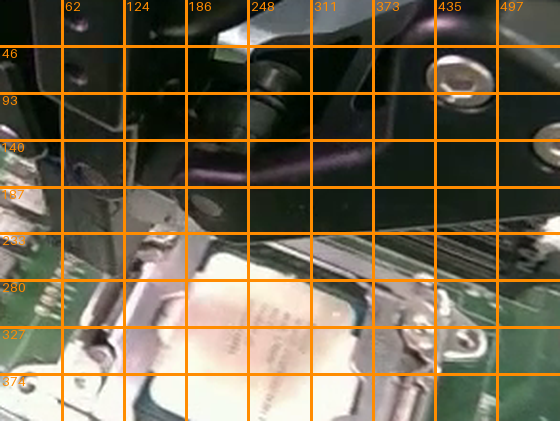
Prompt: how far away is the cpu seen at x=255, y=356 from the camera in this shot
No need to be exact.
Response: Depth: 183 mm.

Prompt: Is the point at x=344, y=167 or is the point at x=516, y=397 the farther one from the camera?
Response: The farther one is the point at x=516, y=397.

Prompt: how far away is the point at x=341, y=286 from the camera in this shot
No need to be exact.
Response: The point at x=341, y=286 sits about 199 mm away.

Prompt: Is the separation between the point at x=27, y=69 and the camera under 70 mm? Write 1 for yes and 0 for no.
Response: 0

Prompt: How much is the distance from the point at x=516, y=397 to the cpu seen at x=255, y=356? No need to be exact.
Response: That's roughly 66 mm.

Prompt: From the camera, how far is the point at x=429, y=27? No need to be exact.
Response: Maybe 71 mm.

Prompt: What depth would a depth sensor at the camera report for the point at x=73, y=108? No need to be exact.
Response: Somewhere near 98 mm.

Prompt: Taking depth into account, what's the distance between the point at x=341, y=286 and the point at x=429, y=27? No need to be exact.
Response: Around 132 mm, point to point.

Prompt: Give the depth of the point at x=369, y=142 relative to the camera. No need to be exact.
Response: That's 89 mm.

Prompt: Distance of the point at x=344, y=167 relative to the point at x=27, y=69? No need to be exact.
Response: They're about 48 mm apart.

